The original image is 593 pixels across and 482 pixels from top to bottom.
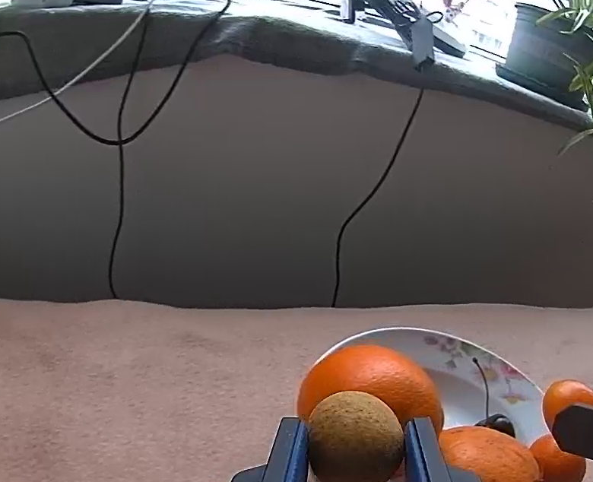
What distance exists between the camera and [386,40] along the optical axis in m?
0.483

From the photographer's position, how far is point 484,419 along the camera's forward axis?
266 millimetres

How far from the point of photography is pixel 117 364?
0.894 ft

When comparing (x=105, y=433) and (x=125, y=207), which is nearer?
(x=105, y=433)

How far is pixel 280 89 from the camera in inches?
16.12

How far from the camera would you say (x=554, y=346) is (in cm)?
38.1

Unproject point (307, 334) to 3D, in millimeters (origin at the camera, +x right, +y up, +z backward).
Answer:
(8, -68, -337)

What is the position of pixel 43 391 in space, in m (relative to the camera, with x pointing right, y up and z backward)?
(-0.156, -0.083, -0.242)

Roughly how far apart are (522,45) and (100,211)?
21.71 inches

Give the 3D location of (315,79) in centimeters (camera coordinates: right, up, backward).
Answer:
(1.5, 14.9, -41.3)

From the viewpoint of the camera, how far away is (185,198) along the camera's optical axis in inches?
17.22

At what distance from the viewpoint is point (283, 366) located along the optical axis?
0.995 ft

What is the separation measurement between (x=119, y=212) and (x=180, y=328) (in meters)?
0.169

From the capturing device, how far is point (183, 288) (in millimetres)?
487

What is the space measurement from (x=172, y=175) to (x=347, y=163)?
16.9 cm

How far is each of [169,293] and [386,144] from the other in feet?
0.896

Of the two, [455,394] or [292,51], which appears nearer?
[455,394]

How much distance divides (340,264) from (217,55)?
261 mm

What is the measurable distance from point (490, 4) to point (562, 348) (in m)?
1.118

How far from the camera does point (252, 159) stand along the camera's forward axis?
434 mm

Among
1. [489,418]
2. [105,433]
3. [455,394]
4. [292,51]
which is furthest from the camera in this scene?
[292,51]

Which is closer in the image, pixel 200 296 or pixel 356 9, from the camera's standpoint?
pixel 200 296

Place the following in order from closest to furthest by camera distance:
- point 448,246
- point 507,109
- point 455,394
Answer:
point 455,394 → point 507,109 → point 448,246
